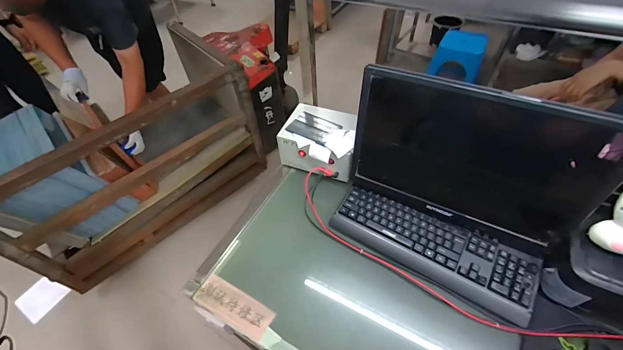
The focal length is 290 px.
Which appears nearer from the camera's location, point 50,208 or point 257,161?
point 50,208

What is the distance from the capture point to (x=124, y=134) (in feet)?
3.43

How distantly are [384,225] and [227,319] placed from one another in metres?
0.40

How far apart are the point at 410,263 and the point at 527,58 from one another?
5.657ft

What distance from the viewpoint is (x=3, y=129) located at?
3.781 ft

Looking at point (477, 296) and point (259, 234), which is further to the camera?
point (259, 234)

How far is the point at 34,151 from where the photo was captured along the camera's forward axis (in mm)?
1064

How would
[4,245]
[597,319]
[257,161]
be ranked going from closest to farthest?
[597,319] < [4,245] < [257,161]

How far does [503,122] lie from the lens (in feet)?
2.68

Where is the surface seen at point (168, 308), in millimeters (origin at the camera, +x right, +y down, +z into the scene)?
(-657, 616, 1345)

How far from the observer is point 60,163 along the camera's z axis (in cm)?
96.4

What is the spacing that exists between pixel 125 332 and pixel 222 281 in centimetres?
99.4

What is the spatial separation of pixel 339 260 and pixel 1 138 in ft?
4.48

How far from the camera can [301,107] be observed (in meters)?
0.84

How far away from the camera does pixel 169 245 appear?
142.8 centimetres

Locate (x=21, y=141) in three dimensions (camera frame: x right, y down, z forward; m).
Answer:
(-1.088, -0.126, 1.097)

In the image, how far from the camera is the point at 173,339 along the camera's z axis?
51.37 inches

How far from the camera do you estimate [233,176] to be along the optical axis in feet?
5.32

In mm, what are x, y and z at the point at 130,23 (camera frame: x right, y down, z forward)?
(-702, -590, 1138)

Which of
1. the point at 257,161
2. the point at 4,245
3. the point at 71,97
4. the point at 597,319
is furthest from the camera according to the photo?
the point at 257,161

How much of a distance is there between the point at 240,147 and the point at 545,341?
1.34 metres

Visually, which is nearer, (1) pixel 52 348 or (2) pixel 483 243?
(2) pixel 483 243

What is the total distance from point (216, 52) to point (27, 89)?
1136 millimetres
